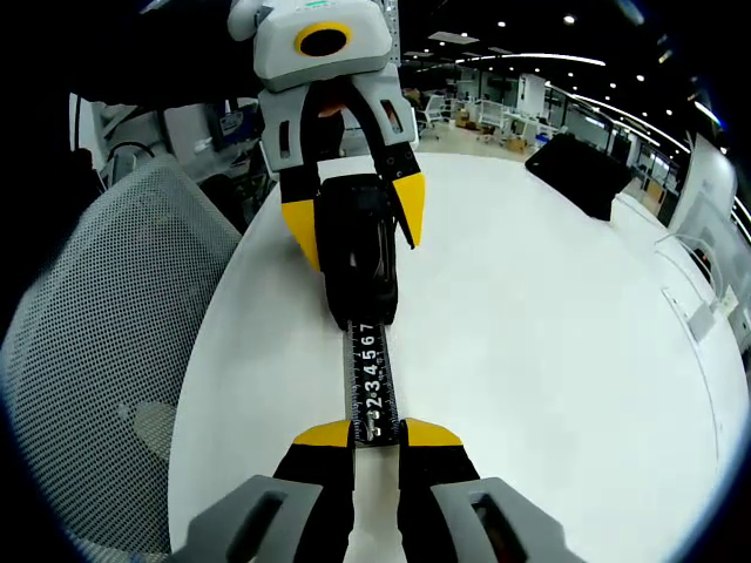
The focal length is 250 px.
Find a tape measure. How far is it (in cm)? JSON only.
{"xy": [366, 351], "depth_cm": 14.3}
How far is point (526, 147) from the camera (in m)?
2.837
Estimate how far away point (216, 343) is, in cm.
16.2
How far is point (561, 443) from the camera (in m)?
0.102
